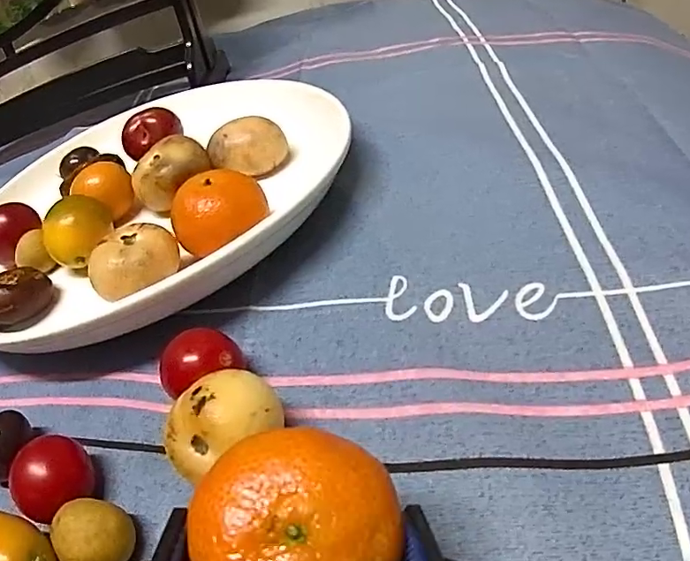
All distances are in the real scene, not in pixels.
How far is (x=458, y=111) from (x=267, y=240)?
0.161 m

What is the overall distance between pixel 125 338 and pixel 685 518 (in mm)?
226

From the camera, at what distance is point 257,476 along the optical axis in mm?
94

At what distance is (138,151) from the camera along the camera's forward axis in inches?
12.91

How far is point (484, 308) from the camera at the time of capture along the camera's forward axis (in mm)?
198

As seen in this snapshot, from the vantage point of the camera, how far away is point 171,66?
436 mm

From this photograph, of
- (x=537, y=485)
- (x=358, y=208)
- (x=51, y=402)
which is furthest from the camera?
(x=358, y=208)

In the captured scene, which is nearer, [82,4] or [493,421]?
[493,421]

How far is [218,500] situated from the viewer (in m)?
0.093

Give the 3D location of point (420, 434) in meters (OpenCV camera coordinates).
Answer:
(0.024, 0.047, 0.164)

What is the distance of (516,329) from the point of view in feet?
0.615

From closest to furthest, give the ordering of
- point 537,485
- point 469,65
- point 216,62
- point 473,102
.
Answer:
point 537,485, point 473,102, point 469,65, point 216,62

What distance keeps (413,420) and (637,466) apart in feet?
0.241

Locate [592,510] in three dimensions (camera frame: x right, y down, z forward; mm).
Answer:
(72, 62, 133)

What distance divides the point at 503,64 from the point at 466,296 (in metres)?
0.226

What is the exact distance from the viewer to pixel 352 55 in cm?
41.9

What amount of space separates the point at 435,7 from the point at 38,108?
388 millimetres

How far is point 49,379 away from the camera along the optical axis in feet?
0.707

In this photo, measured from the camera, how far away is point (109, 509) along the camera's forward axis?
145 millimetres

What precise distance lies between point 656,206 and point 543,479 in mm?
148

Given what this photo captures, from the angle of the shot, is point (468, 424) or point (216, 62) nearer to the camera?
point (468, 424)

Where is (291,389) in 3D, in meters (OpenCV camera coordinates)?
(-0.019, 0.038, 0.187)

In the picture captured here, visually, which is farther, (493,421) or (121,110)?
(121,110)
